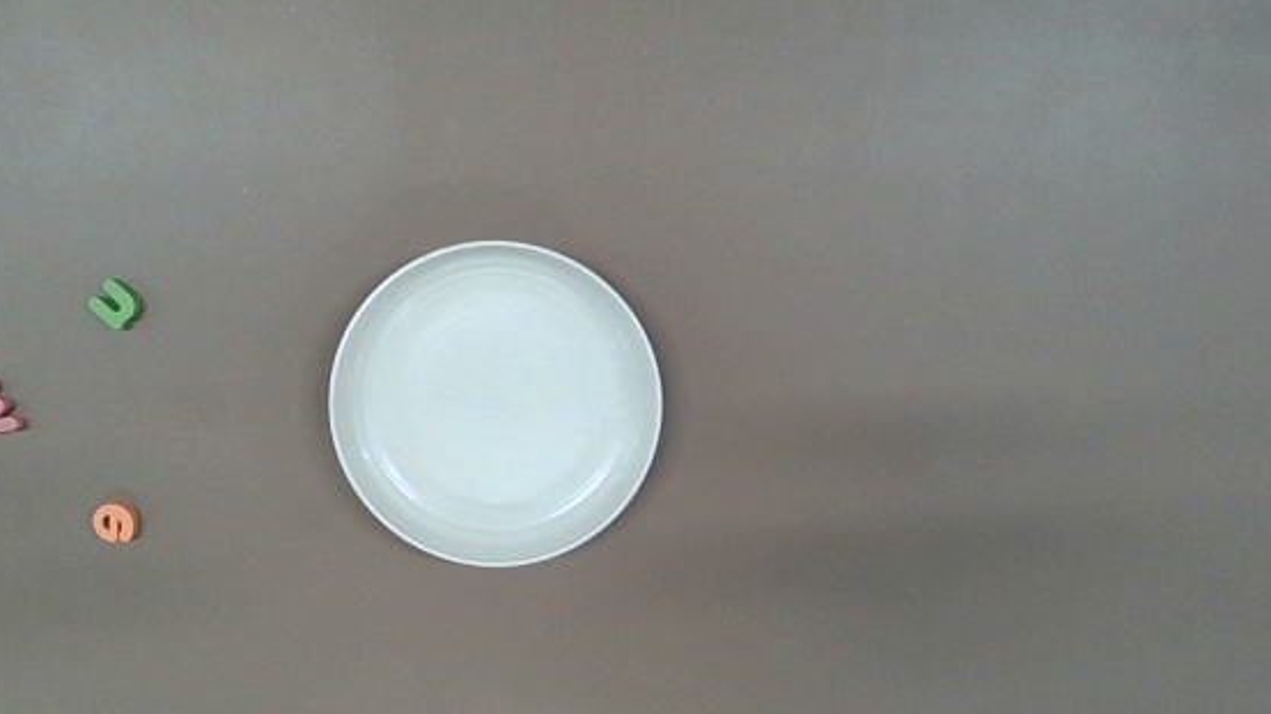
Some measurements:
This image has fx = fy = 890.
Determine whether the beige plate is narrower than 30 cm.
yes
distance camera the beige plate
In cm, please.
54.9 cm
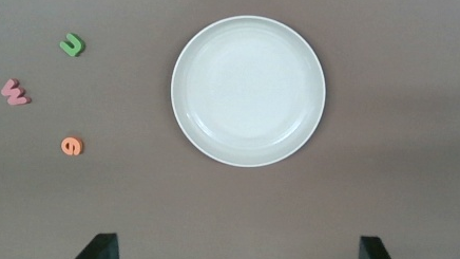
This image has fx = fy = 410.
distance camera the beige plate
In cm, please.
54.4 cm
